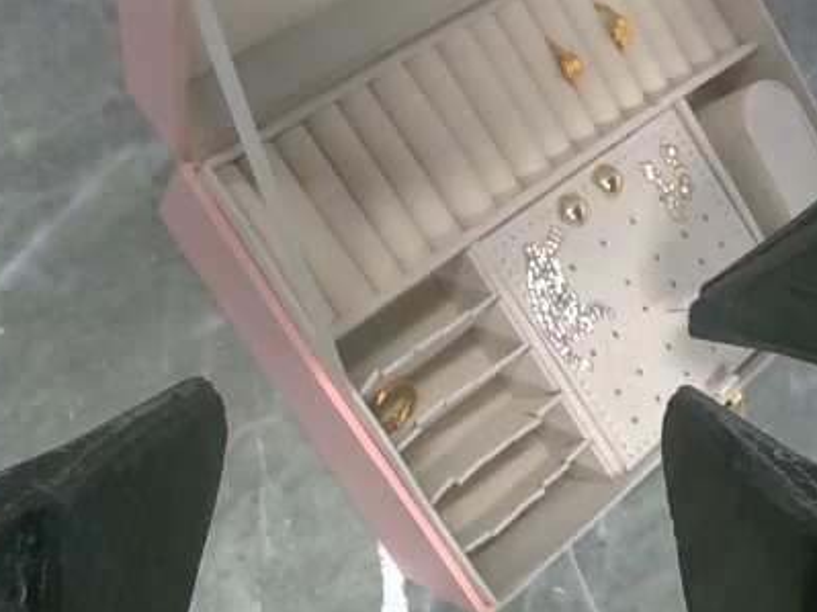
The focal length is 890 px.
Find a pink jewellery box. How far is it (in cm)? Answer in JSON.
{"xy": [469, 91], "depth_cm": 31.0}
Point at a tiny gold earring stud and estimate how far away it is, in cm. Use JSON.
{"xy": [621, 25], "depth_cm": 33.5}
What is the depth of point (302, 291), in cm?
25.6
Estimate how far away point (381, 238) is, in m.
0.292
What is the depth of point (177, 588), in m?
0.126
